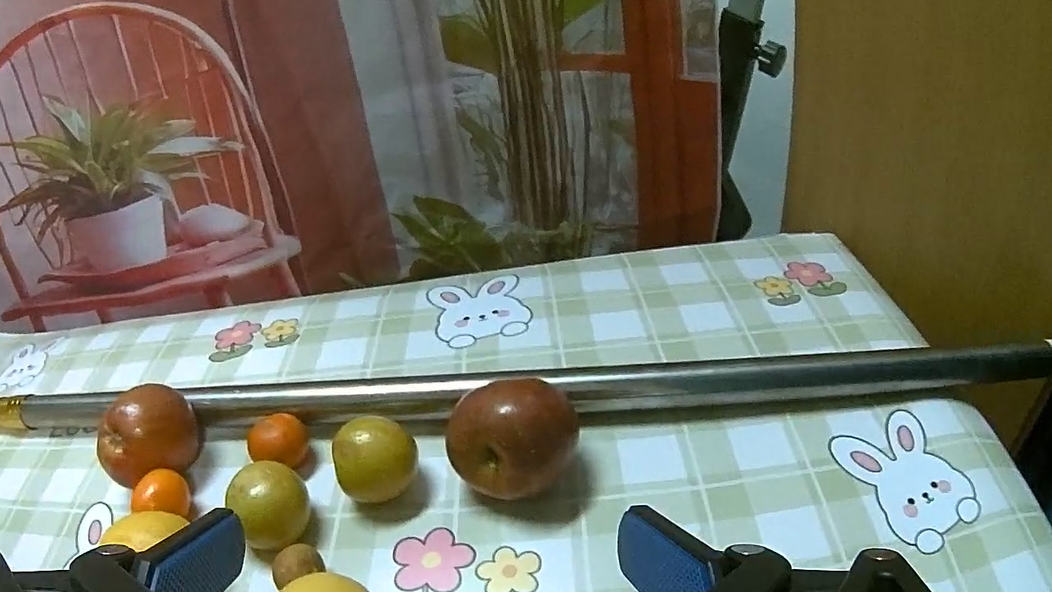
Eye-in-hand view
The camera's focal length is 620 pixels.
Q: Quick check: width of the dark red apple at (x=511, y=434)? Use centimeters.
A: 7 cm
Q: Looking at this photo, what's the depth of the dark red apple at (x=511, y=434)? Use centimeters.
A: 29 cm
